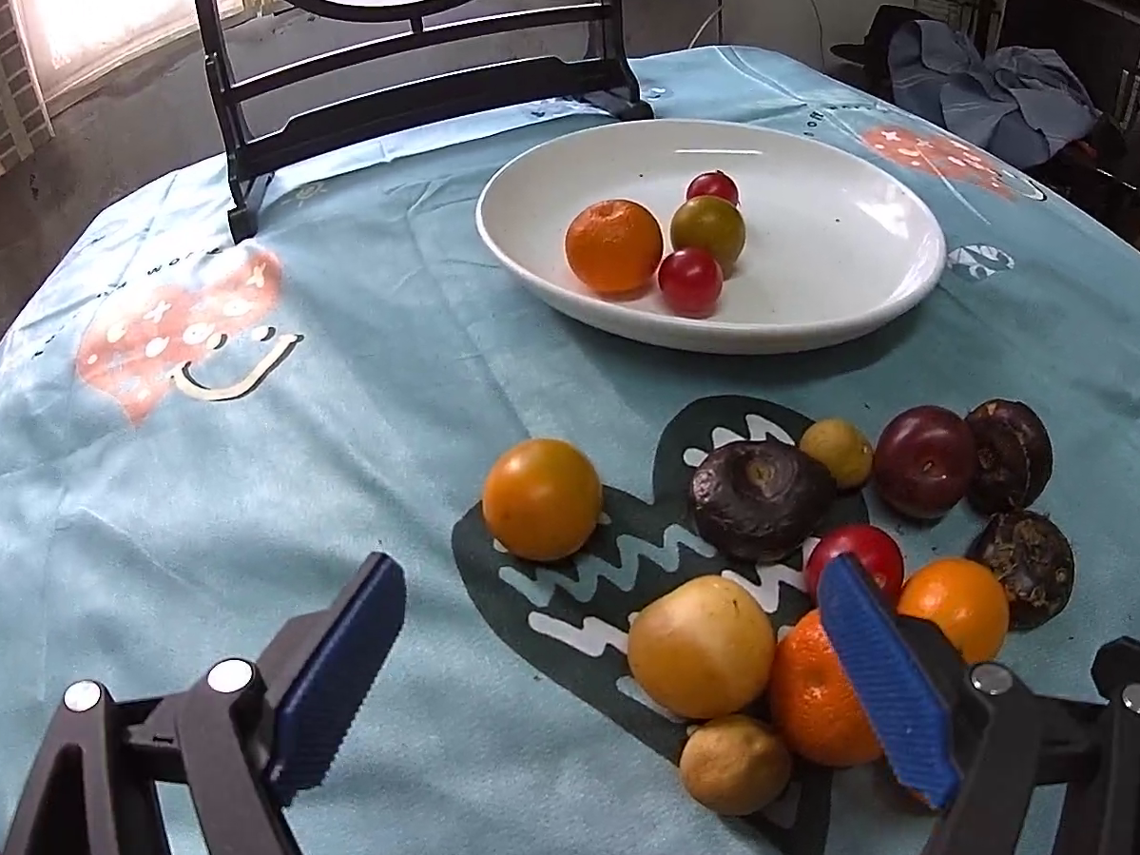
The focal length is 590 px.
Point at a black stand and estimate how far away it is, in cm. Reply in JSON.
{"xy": [601, 80], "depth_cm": 48.8}
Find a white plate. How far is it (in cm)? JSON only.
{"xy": [844, 247], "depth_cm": 31.5}
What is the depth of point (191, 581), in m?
0.173
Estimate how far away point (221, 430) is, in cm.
22.8
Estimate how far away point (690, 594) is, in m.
0.143
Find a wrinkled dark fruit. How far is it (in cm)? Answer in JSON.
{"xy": [1024, 548], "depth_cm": 15.5}
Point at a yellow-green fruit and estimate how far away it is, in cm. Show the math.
Position in the image: (712, 225)
Endpoints: (675, 212), (744, 247)
Size in the image = sqrt((744 - 675)^2 + (247 - 212)^2) = 77 px
True size: about 3.8 cm
Depth = focal length * true size / size in the image = 590 * 3.8 / 77 = 29.1 cm
